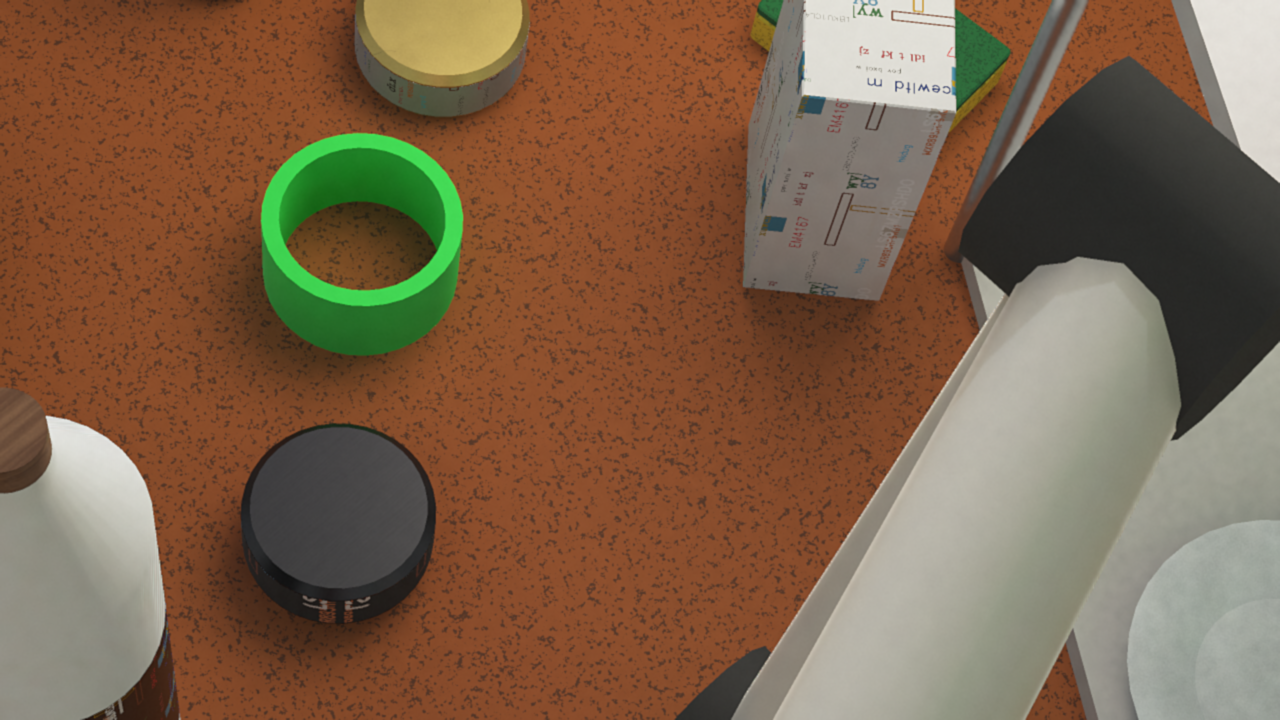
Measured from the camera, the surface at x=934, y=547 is 0.61m away.
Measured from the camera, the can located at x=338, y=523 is 1.09m away.
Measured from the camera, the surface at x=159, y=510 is 1.13m away.
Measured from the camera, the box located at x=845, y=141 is 1.10m away.
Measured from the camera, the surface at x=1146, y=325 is 0.63m away.
